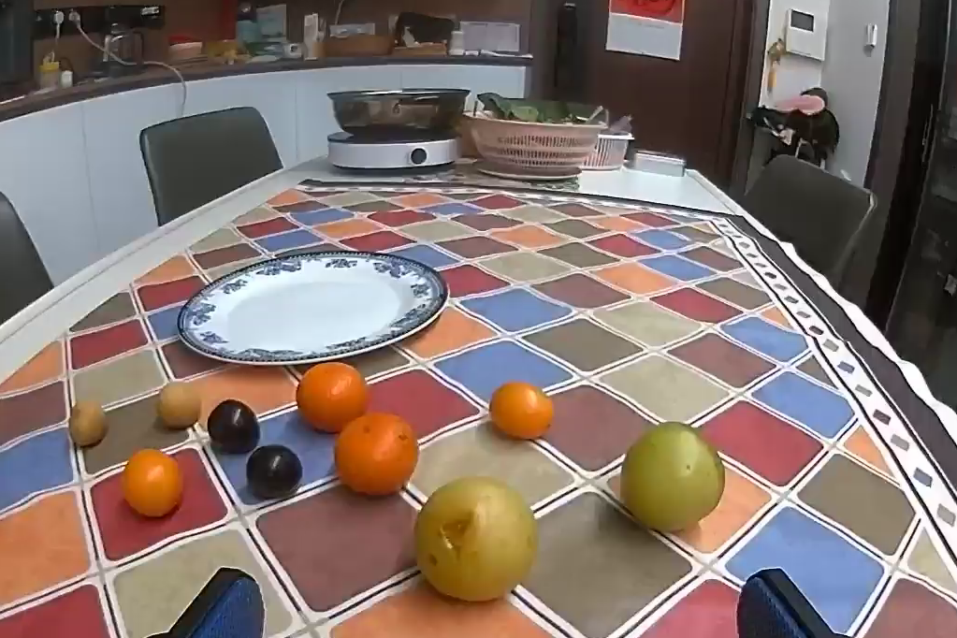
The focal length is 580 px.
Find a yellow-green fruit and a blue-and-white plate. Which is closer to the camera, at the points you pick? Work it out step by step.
Yellow-green fruit: at (473, 528), depth ≈ 19.7 cm
Blue-and-white plate: at (297, 309), depth ≈ 43.6 cm
Compare the depths: 19.7 < 43.6
Closer to the camera: yellow-green fruit
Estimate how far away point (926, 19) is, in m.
1.182
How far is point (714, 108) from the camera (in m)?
2.200
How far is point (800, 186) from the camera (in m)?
0.827
